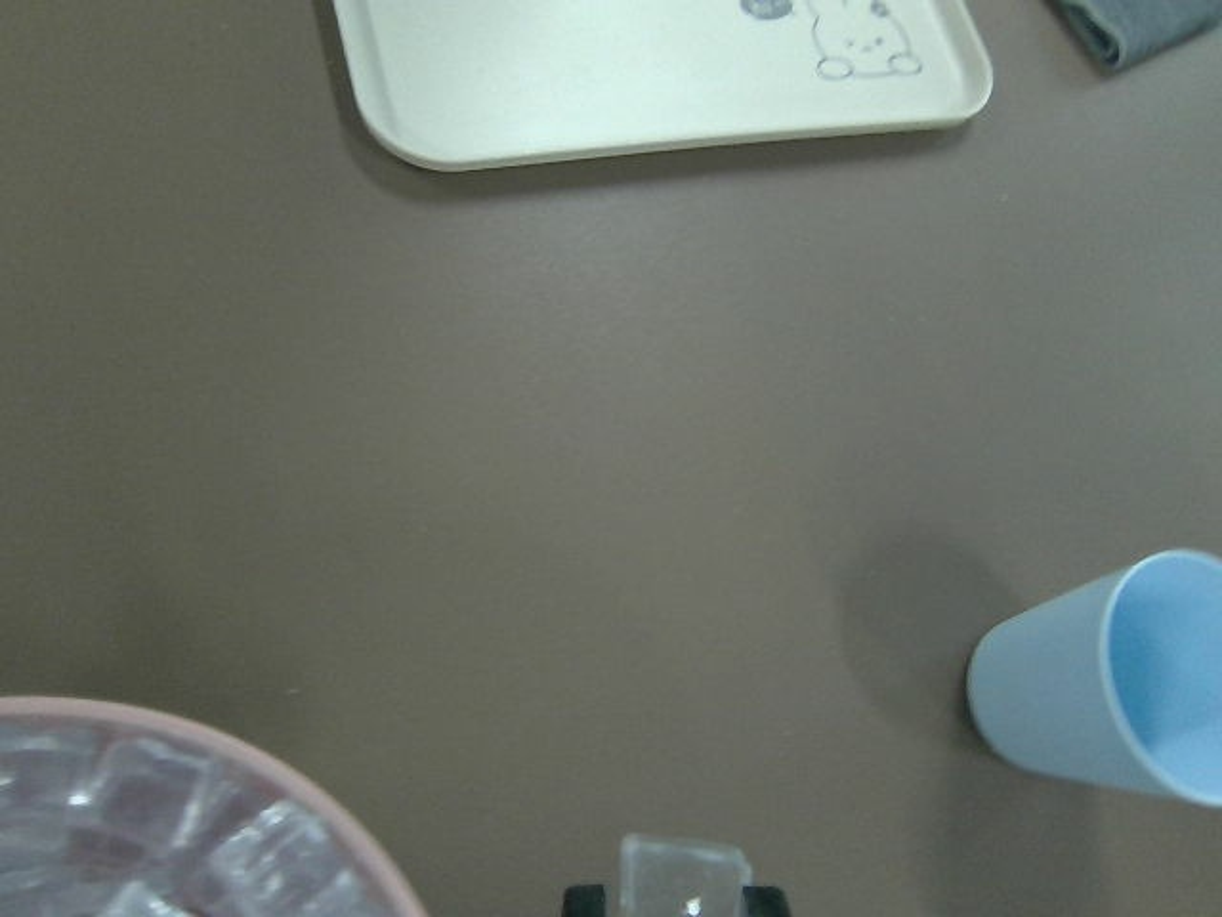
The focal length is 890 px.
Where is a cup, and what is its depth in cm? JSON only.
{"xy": [1096, 686], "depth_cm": 27.3}
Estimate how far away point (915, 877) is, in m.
0.318
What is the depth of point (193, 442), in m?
0.301
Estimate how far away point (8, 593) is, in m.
0.273
